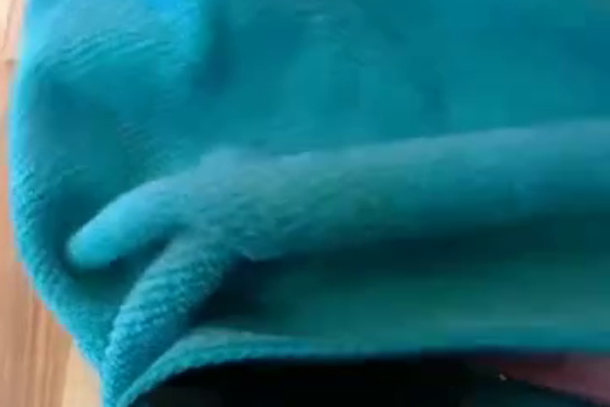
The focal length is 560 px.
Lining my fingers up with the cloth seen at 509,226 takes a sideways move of 3.5 centimetres to the right.
